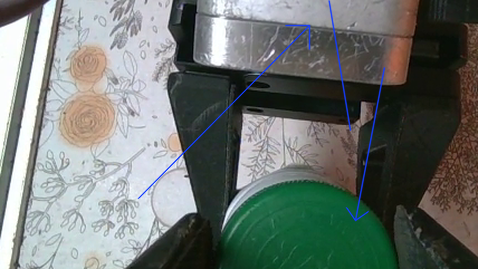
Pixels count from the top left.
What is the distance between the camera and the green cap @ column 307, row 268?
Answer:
0.087 metres
